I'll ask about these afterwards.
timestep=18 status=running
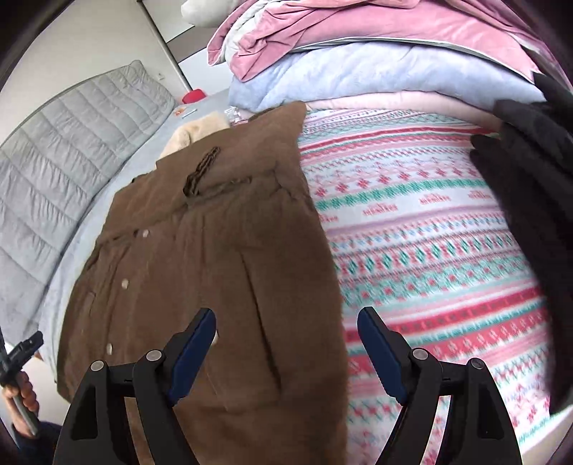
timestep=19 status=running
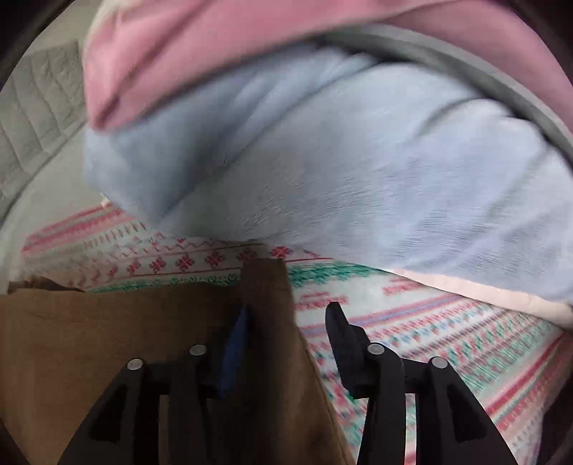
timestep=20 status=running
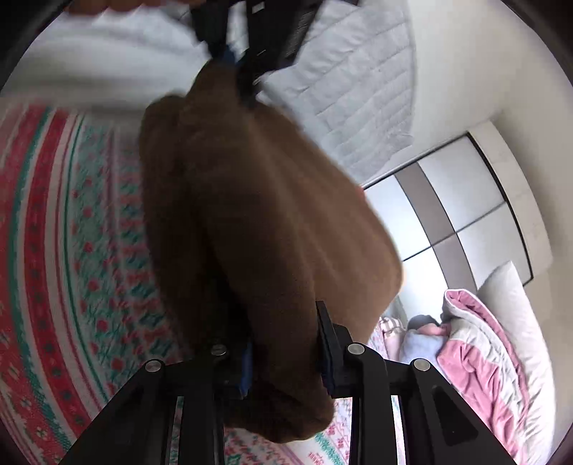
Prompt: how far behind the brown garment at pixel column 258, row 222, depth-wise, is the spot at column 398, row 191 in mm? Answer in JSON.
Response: {"answer_mm": 1785}

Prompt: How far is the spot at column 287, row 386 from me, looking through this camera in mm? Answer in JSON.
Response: {"answer_mm": 75}

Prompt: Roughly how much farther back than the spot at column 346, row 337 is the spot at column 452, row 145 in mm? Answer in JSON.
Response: {"answer_mm": 1459}

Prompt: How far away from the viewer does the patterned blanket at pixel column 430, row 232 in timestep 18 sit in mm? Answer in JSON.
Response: {"answer_mm": 203}

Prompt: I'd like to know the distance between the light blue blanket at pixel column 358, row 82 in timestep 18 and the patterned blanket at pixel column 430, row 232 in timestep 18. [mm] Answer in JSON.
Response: {"answer_mm": 324}

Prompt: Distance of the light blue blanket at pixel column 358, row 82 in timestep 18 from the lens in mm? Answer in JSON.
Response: {"answer_mm": 321}

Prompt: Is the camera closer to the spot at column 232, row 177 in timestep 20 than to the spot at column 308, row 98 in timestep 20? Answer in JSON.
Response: {"answer": true}

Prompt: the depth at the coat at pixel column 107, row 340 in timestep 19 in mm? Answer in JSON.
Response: {"answer_mm": 116}

